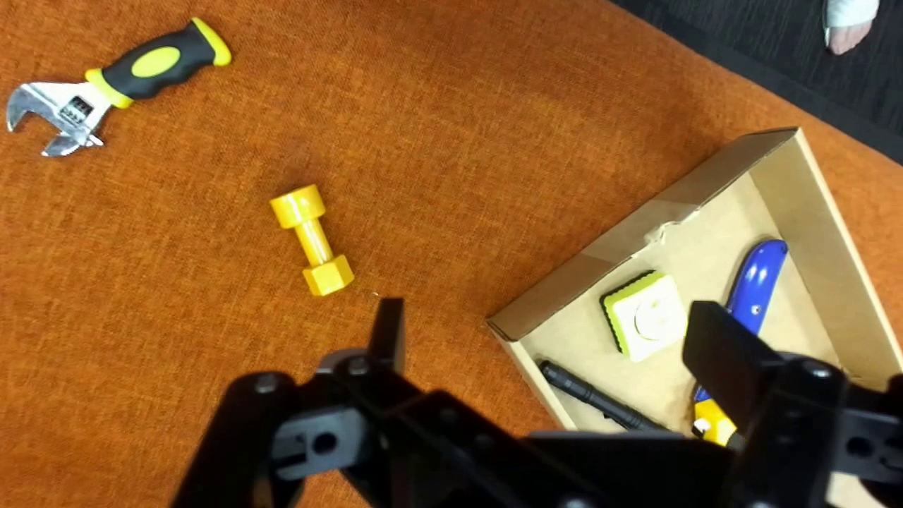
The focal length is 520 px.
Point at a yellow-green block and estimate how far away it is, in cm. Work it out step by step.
Position in the image: (645, 316)
Endpoints: (613, 332), (680, 299)
Apparent size = sqrt((680 - 613)**2 + (332 - 299)**2) = 75 px
Real size ~ 5.5 cm
Distance = focal length * real size / apparent size = 520 * 5.5 / 75 = 38.1 cm
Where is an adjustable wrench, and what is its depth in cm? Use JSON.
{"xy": [120, 84], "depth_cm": 29.8}
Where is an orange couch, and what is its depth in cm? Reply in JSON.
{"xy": [451, 161], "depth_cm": 35.7}
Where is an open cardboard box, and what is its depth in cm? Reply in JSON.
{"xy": [635, 240], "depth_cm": 34.7}
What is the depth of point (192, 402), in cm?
35.0
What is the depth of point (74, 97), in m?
0.300
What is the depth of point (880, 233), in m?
0.457
